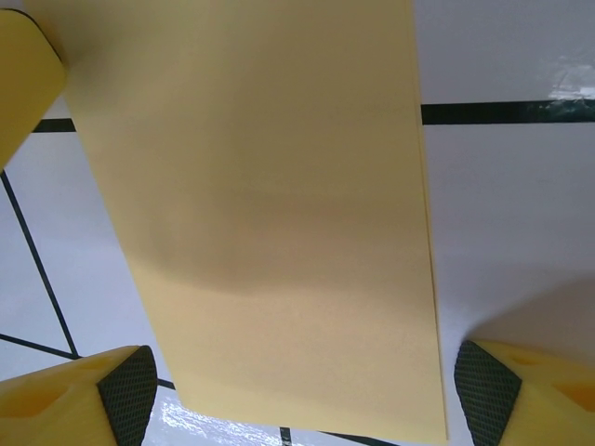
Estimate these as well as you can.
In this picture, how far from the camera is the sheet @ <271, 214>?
In camera coordinates, the sheet @ <271, 214> has a depth of 9.6 cm.
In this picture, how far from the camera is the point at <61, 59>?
In camera coordinates, the point at <61, 59> has a depth of 9.9 cm.
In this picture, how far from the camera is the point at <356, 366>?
In camera coordinates, the point at <356, 366> has a depth of 10.6 cm.
